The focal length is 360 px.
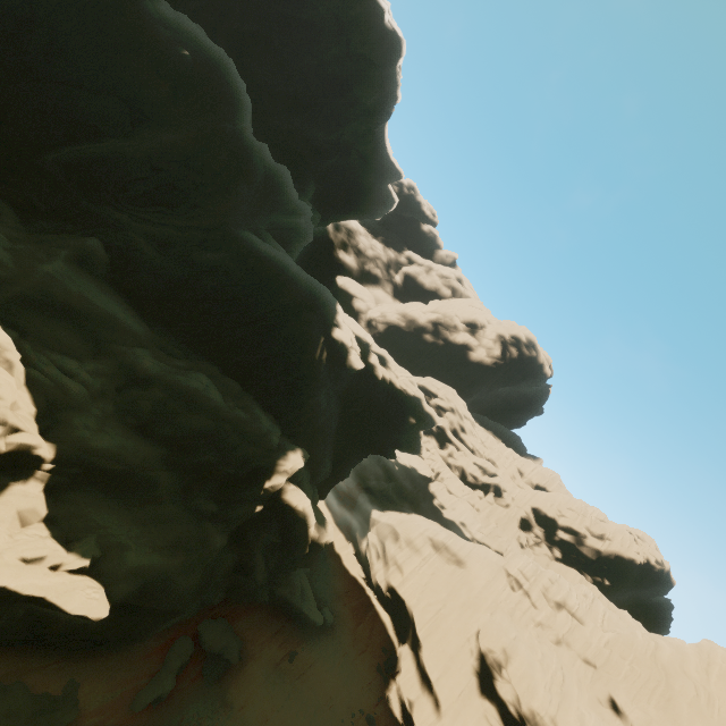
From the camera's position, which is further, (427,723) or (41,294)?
(427,723)

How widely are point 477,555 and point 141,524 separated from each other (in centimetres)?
3414

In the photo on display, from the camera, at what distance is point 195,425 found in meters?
18.5

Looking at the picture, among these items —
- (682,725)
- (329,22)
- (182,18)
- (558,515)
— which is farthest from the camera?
(558,515)

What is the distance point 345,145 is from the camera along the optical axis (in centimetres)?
4591

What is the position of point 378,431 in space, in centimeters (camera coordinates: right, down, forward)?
(148, 663, 3506)

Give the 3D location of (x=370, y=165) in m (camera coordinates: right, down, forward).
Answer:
(1.02, -27.49, 50.41)

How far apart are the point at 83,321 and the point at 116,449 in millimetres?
6646

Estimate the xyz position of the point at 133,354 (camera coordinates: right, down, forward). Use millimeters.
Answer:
(-11539, -427, 18234)

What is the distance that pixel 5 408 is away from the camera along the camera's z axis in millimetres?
10383

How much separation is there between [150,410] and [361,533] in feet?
110

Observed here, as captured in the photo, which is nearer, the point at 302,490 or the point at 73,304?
the point at 73,304

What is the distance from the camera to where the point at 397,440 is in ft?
121

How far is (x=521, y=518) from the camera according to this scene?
1959 inches

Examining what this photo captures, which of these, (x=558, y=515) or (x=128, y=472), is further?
(x=558, y=515)

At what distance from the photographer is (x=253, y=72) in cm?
3316

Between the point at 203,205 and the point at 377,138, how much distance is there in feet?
112

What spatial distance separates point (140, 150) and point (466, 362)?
70.5 m

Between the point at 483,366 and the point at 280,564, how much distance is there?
66579 millimetres

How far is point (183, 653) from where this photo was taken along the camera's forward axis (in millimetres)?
19500

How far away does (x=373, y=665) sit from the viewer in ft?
98.6

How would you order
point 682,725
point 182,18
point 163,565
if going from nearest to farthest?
point 163,565
point 182,18
point 682,725

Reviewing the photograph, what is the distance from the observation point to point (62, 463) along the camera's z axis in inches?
492
